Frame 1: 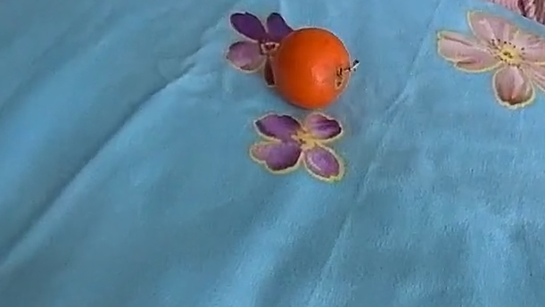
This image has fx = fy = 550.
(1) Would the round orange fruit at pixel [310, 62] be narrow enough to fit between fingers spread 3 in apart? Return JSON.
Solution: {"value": true}
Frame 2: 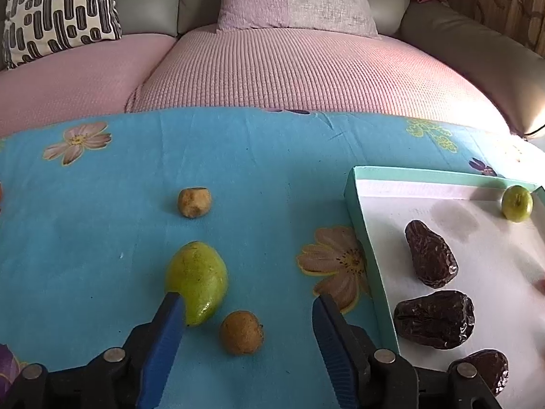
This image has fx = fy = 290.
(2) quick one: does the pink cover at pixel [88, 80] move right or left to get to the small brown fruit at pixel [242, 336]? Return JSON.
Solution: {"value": "right"}
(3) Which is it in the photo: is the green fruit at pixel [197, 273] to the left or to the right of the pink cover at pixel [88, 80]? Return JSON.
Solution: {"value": "right"}
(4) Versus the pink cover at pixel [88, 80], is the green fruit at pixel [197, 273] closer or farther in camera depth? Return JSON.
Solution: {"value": "closer"}
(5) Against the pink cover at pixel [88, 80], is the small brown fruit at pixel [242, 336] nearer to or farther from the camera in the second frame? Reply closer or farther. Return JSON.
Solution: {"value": "closer"}
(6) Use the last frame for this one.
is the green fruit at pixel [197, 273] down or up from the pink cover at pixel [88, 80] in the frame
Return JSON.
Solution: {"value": "down"}
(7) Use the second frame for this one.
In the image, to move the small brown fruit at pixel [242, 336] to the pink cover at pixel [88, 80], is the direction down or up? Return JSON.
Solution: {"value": "up"}
